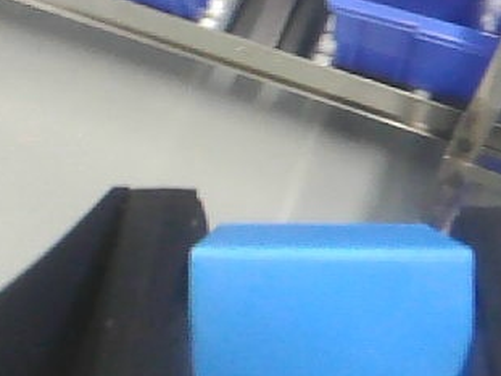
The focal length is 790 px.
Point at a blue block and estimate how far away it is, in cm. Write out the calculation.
Location: (332, 331)
Endpoints: (195, 367), (463, 367)
Size in pixels = 463 - 195 = 268 px
Real size ≈ 3.2 cm
Depth = focal length × real size / size in pixels = 790 × 3.2 / 268 = 9.4 cm
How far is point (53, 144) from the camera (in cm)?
113.7
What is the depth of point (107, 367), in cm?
8.2
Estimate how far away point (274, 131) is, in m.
1.17
